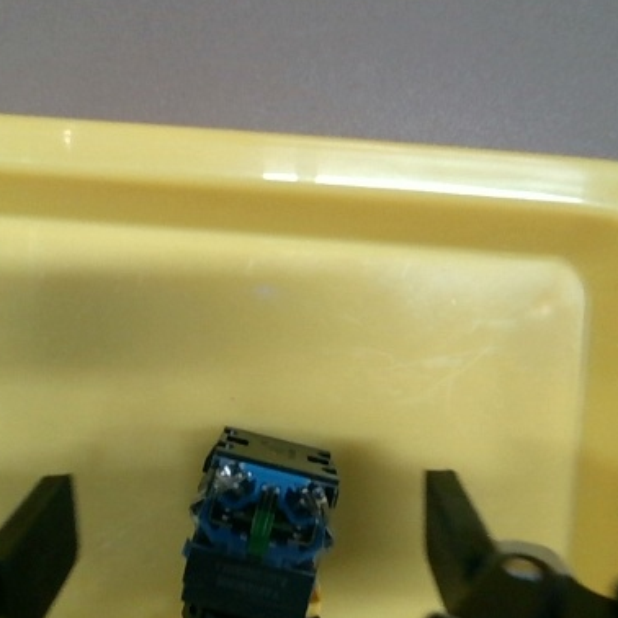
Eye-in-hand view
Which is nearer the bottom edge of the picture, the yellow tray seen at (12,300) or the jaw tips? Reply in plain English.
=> The jaw tips are nearer the bottom of the picture than the yellow tray seen at (12,300).
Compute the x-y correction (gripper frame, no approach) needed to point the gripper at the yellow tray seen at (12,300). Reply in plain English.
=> The sideways and vertical offset from the gripper's axis to the yellow tray seen at (12,300) is 7.1 cm to the left and 4.8 cm up.
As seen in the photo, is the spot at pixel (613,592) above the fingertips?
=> No.
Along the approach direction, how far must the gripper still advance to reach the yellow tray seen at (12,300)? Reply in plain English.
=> The forward offset of the yellow tray seen at (12,300) from the gripper's fingertips along the gripper's pointing direction is 2.6 cm.
